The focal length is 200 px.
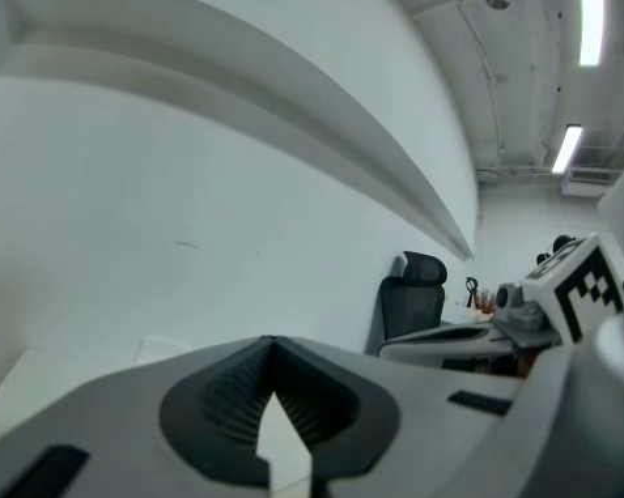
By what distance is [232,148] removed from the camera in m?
0.393

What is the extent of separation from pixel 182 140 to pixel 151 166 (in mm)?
86

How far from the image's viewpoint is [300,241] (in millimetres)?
569

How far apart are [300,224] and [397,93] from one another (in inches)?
23.67

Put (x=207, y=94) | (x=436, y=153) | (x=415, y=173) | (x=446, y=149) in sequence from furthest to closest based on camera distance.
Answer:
1. (x=446, y=149)
2. (x=436, y=153)
3. (x=415, y=173)
4. (x=207, y=94)

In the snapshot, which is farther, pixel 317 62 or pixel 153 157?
pixel 317 62

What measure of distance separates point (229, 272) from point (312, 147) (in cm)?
43.4

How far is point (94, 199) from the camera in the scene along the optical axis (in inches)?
8.62

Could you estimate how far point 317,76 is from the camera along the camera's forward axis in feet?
1.206

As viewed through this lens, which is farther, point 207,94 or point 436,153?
point 436,153

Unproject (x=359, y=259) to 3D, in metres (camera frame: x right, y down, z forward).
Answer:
(0.189, 0.042, 0.793)

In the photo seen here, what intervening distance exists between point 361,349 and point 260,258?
75.6 centimetres

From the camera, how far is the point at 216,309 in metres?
0.417

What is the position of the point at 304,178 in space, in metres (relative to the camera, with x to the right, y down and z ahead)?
(-0.019, -0.204, 0.550)

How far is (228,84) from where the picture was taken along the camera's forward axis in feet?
1.161

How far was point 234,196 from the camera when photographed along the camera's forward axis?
41.6 centimetres

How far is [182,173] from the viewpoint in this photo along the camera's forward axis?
0.328m

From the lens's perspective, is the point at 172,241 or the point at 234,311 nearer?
the point at 172,241

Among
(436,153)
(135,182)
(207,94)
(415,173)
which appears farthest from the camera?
(436,153)

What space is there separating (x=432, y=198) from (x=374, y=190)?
50.3cm

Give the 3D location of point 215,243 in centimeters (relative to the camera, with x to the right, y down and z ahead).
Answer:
(-21.2, -1.0, 39.9)

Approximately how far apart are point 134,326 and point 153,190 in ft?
0.935

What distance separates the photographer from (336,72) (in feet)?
1.236
